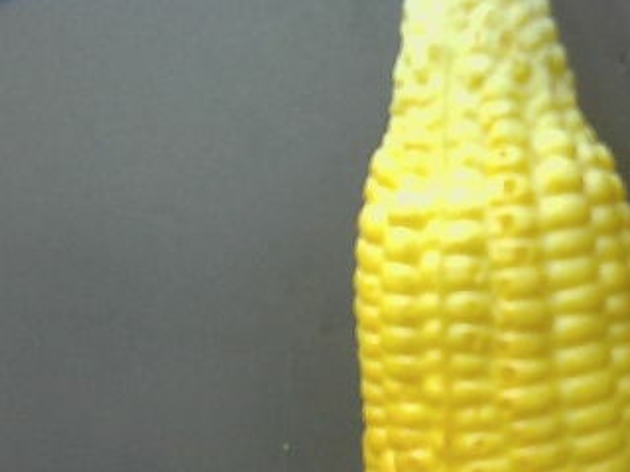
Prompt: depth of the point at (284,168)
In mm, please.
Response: 164mm

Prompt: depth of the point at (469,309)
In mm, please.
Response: 115mm

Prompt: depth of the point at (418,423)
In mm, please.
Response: 120mm

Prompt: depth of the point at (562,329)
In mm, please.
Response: 114mm

